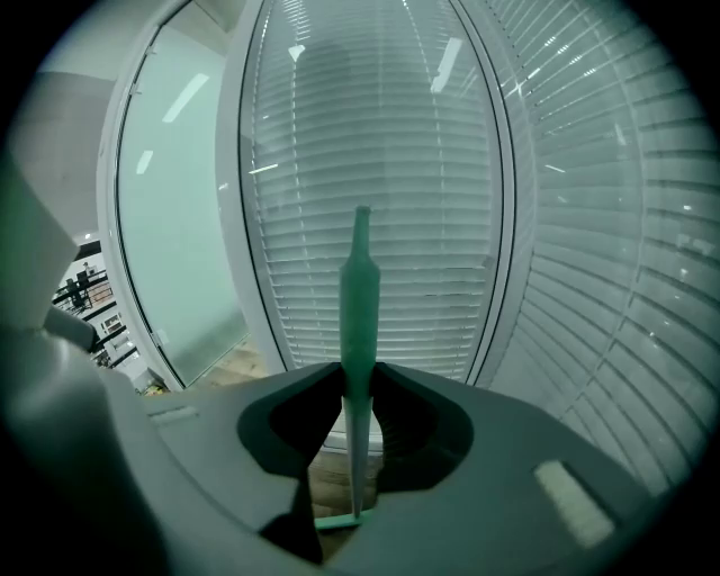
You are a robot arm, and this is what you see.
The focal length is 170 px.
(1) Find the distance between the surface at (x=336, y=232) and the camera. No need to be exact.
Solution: Around 256 millimeters.
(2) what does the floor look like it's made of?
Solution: it looks like wood or a wood-look material.
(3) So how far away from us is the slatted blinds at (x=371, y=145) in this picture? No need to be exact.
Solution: Around 208 millimeters.
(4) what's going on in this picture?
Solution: a gripper with black fingertips is holding a slim green object upright in front of glass panels, some with pale blinds behind them.
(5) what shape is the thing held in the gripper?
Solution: long and thin, with narrower ends
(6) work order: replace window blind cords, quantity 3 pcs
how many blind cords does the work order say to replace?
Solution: it says to replace 3 pcs.
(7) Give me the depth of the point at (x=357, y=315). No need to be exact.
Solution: The camera is 88 millimeters from the point at (x=357, y=315).
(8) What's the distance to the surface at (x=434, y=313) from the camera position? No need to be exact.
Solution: Estimated at 283 millimeters.
